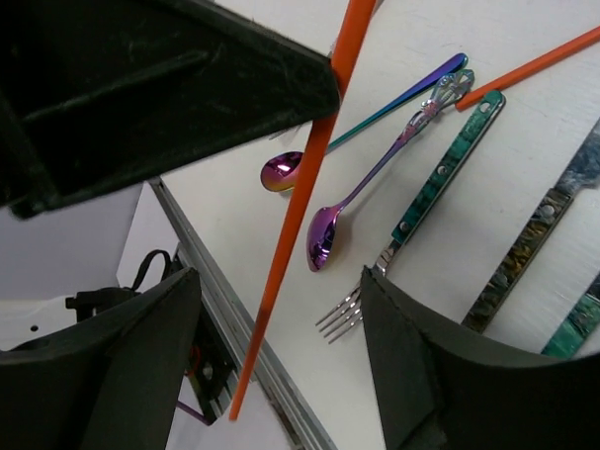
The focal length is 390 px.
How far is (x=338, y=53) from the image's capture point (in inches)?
4.03

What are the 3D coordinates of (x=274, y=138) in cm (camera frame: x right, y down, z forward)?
(-2.8, -9.2, 41.9)

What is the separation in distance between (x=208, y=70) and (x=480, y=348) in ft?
0.298

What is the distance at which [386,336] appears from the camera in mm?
106

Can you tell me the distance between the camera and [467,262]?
9.89 inches

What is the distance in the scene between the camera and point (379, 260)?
29.5 centimetres

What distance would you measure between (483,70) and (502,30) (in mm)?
25

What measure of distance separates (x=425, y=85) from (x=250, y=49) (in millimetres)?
220

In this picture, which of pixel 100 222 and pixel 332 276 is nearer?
pixel 332 276

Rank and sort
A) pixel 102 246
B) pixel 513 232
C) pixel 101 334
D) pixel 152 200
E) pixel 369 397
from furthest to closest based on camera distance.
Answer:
pixel 102 246 → pixel 152 200 → pixel 369 397 → pixel 513 232 → pixel 101 334

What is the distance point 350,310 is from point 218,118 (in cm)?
24.5

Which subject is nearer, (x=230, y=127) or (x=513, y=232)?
(x=230, y=127)

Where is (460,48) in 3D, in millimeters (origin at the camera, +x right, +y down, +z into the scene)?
(110, -121, 267)

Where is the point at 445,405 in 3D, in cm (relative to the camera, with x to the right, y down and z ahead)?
(2.5, 3.1, 6.6)

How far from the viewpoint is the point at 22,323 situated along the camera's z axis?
1.224 feet

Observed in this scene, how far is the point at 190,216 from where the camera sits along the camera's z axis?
559 mm

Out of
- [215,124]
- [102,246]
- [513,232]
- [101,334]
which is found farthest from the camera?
[102,246]

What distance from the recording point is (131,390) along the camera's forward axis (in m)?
0.086

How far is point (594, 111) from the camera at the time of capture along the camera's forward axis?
20.7 centimetres

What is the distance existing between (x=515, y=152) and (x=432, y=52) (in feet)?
0.330

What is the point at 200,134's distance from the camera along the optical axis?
0.351 feet

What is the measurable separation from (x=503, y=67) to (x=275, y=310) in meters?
0.284

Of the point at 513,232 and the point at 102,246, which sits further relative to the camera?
the point at 102,246
